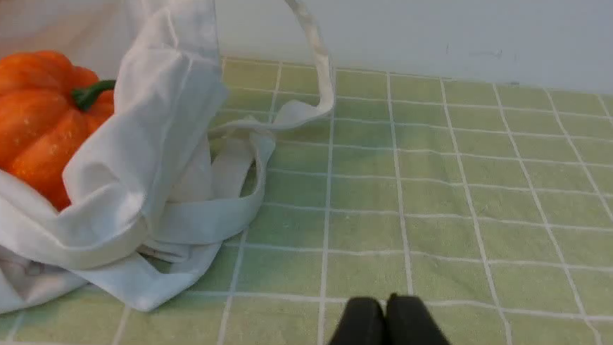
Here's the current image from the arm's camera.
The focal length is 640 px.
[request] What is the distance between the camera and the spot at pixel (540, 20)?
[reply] ~22.2 inches
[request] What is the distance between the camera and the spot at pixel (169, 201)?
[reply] ~12.7 inches
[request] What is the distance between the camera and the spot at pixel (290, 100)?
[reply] ~21.2 inches
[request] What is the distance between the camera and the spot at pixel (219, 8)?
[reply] ~22.4 inches
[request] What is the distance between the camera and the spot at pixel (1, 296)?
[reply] ~11.9 inches
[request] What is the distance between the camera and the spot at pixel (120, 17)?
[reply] ~15.4 inches
